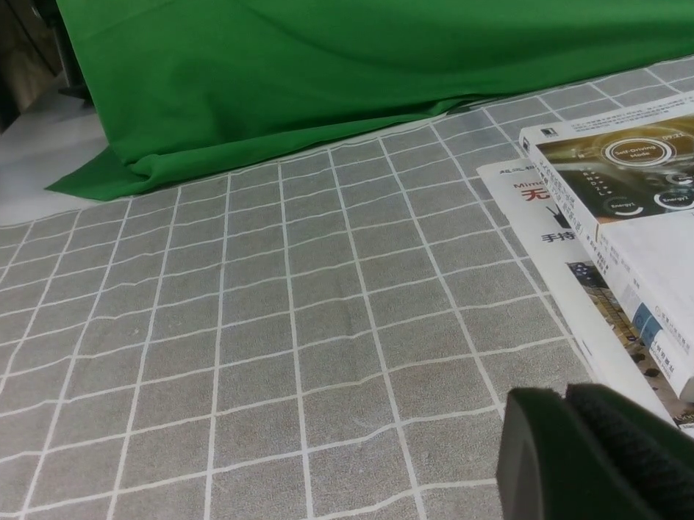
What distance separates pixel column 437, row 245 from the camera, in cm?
40.0
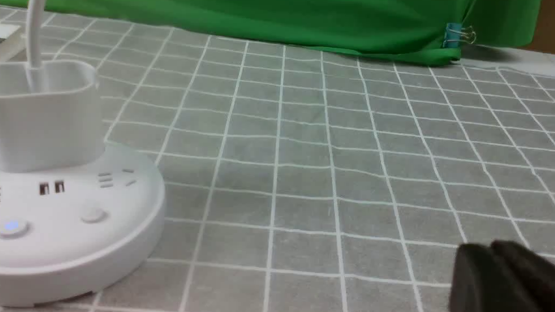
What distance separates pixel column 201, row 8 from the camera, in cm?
64.2
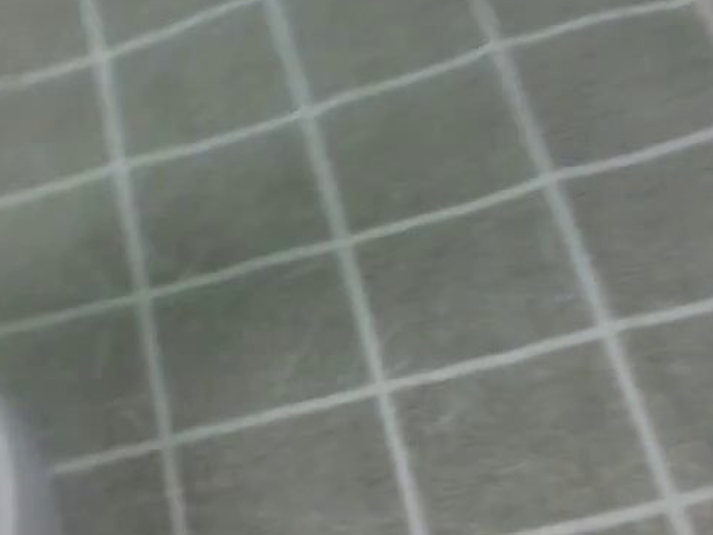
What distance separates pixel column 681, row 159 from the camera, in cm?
29.9
